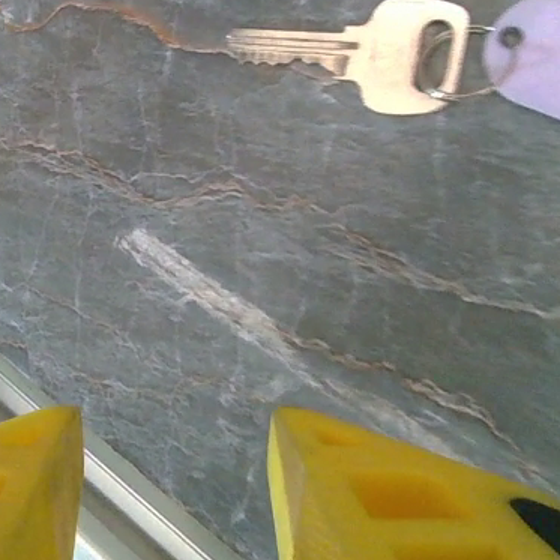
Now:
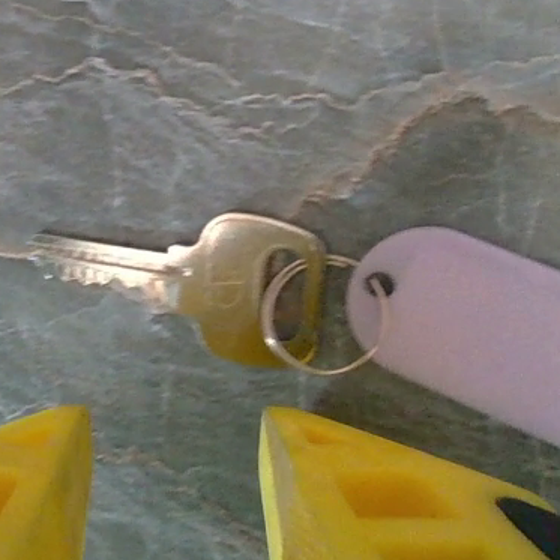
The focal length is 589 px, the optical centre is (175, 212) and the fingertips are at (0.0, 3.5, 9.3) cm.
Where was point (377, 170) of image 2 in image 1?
out of view
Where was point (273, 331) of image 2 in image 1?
[422, 87]
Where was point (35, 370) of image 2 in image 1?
[219, 140]
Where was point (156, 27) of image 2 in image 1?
out of view
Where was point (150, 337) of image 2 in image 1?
[319, 103]
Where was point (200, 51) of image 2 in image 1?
out of view
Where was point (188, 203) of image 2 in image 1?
out of view
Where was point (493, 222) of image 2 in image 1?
out of view
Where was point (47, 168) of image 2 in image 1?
out of view
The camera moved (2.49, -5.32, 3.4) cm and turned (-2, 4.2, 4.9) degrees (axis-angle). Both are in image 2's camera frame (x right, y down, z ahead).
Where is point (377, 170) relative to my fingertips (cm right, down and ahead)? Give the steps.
Match in image 1: out of view, so can't triangulate
Depth by eye ≈ 8.3 cm
Right of the camera = (x - centre x) · depth / focal length = (377 - 175) · 8.3 / 589 = 2.8 cm
Down from the camera = (y - centre y) · depth / focal length = (170 - 212) · 8.3 / 589 = -0.6 cm
Offset = (right, down, depth) - fingertips = (2.8, -0.6, 8.3) - (0.0, 3.5, 9.3) = (2.8, -4.1, -1.0) cm
Would the fingertips close on that exact spot? no
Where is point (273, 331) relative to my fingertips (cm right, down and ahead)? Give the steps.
Match in image 1: (422, 87)
Lens distortion: small
Corrected for the turn = (422, 87) rotated by (2, -4.2, -4.9) degrees = (362, 50)
Disparity in y = 50 - 331 = -281 px
Pixels from centre = 50 - 212 = -162 px
Depth = (focal length · move down - pixels from centre · move ahead) / disparity = (589 · (-5.32) - (-162) · 3.4) / (-281) = (-3133.48 - (-550.8)) / (-281) = -2582.68 / (-281) = 9.2 cm
Right of the camera = (x - centre x) · depth / focal length = (273 - 175) · 9.2 / 589 = 1.5 cm
Down from the camera = (y - centre y) · depth / focal length = (331 - 212) · 9.2 / 589 = 1.9 cm
Offset = (right, down, depth) - fingertips = (1.5, 1.9, 9.2) - (0.0, 3.5, 9.3) = (1.5, -1.6, -0.1) cm
Would the fingertips close on that exact spot? maybe
